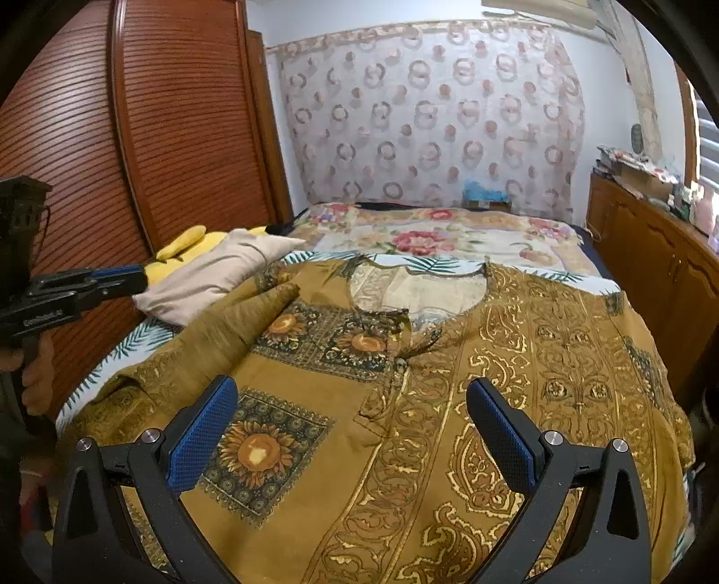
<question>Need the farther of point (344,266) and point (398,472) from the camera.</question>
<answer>Point (344,266).</answer>
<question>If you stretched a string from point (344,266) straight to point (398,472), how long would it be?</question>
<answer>10.9 inches.</answer>
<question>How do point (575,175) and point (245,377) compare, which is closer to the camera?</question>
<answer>Point (245,377).</answer>
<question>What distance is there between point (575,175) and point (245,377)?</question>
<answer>88.6 inches.</answer>
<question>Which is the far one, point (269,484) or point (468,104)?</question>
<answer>Point (468,104).</answer>
